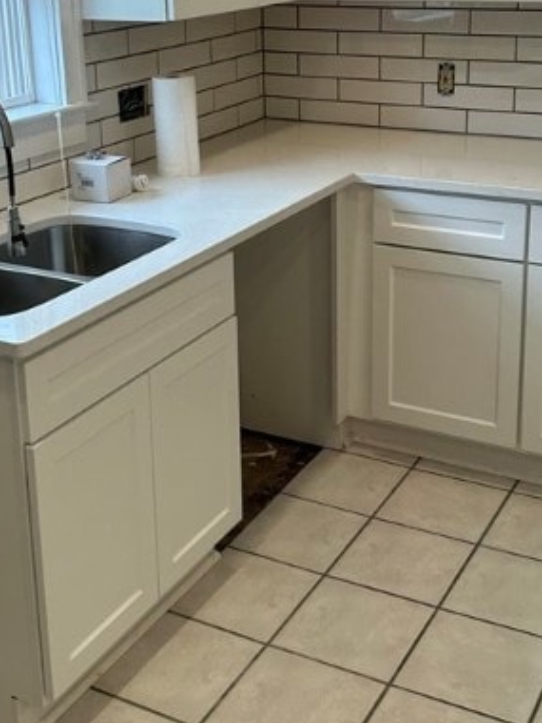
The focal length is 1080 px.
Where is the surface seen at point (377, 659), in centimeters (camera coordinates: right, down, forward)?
(24, 65, 248)

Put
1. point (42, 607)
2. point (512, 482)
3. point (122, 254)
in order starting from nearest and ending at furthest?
point (42, 607) < point (122, 254) < point (512, 482)

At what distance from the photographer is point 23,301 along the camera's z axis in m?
2.39

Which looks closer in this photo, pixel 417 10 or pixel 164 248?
pixel 164 248

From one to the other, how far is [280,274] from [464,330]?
563mm

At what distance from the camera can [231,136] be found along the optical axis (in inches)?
137

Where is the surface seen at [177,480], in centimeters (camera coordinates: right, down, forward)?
(-21, 26, 249)

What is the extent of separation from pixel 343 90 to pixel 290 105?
214mm

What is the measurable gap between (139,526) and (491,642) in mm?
842

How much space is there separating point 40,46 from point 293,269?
95cm

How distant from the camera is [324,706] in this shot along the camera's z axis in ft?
7.71

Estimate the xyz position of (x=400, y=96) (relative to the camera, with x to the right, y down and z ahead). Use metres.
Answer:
(0.42, -0.87, 3.45)

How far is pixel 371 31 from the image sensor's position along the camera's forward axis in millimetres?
3416

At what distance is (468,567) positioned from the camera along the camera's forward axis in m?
2.78

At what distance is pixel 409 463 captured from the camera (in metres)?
3.29

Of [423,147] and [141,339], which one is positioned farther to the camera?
[423,147]

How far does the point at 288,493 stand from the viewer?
10.3 ft

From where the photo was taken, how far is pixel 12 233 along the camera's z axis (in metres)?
2.43

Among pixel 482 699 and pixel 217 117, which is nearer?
pixel 482 699

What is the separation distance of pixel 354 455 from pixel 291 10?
58.6 inches

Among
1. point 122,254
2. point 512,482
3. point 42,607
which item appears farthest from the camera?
point 512,482

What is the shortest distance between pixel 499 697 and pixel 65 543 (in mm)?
972

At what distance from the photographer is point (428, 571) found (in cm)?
277
